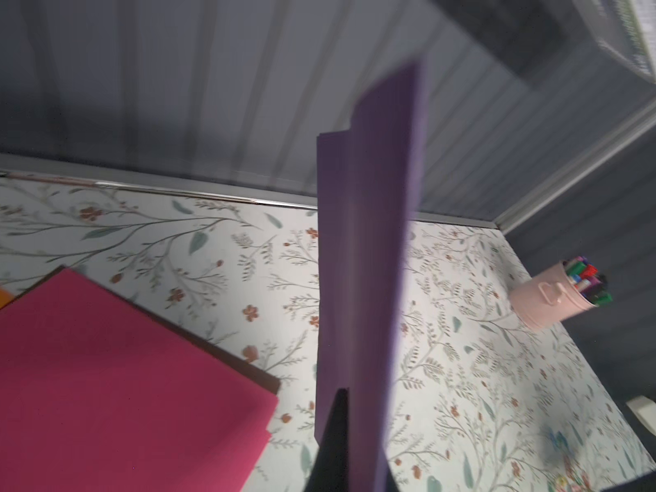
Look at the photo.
The camera is separated from the point at (495, 246) by 0.663 meters.
The point at (20, 413) sits 0.195 meters from the camera.
Seen from the camera, the point at (150, 335) lies at a depth of 0.250 meters.
For the point at (283, 286) versus the point at (556, 65), closer to the camera is the point at (283, 286).
Of the point at (136, 313) and the point at (268, 334), the one with the larger depth is the point at (268, 334).
From the point at (556, 65) to the point at (150, 335) it is 0.615 meters.
The Euclidean distance from the point at (20, 413) to the point at (283, 286) measures 0.210 meters.
